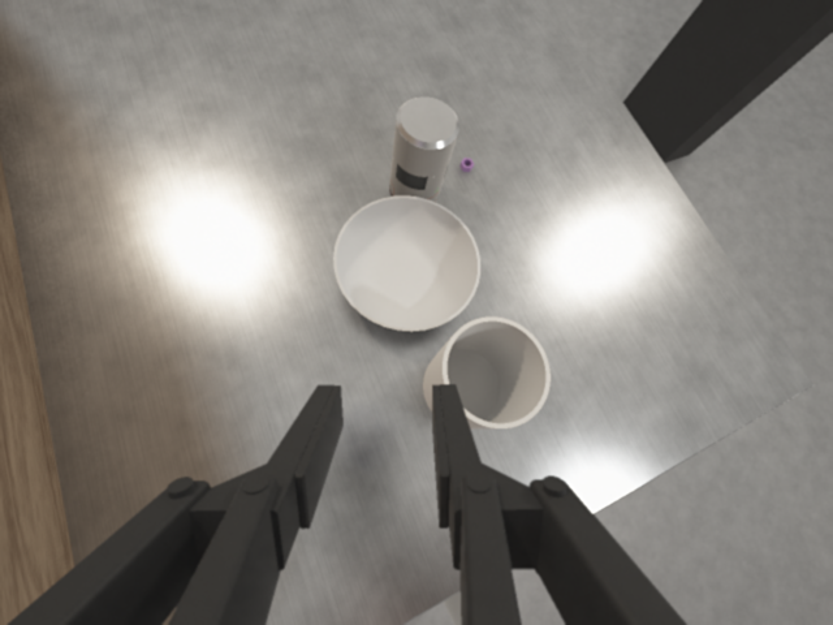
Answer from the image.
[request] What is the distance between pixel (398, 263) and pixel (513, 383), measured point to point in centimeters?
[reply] 19.3
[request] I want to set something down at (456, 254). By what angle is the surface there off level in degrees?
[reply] 44
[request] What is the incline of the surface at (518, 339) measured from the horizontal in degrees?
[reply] 90
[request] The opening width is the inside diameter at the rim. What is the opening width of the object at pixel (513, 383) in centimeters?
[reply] 8.7
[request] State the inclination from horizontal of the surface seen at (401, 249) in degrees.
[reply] 1
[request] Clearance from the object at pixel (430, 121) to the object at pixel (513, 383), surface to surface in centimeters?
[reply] 18.0
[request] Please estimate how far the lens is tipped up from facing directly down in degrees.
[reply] 19
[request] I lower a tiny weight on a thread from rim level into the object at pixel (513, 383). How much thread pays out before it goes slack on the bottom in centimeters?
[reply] 11.4
